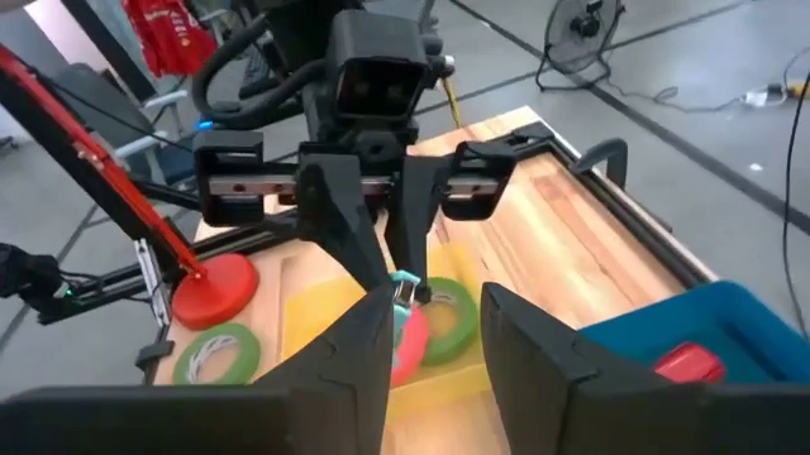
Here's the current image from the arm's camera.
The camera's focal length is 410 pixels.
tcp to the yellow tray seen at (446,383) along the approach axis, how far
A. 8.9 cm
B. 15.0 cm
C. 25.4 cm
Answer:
C. 25.4 cm
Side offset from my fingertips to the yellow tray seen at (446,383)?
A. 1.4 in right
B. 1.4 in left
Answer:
A. 1.4 in right
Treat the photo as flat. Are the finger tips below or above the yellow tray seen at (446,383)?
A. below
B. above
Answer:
B. above
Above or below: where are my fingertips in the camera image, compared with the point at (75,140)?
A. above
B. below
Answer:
B. below
